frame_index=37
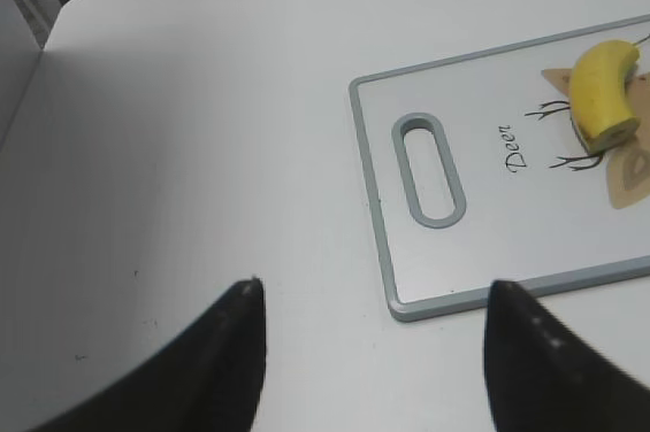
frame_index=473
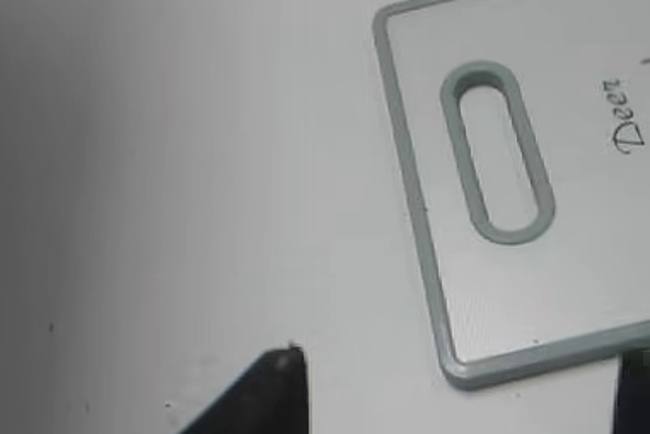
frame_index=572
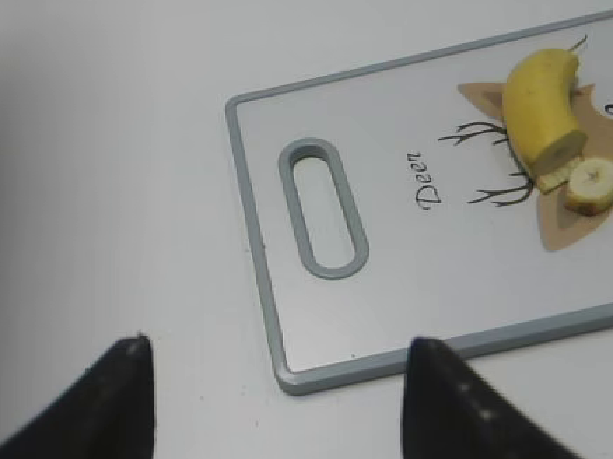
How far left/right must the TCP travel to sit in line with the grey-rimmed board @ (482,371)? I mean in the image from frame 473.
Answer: 12 millimeters right
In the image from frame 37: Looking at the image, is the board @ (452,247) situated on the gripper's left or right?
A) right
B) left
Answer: A) right
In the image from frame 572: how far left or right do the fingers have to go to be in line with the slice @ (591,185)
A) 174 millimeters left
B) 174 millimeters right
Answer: B) 174 millimeters right
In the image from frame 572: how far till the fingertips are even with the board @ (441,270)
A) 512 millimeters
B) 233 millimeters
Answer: B) 233 millimeters
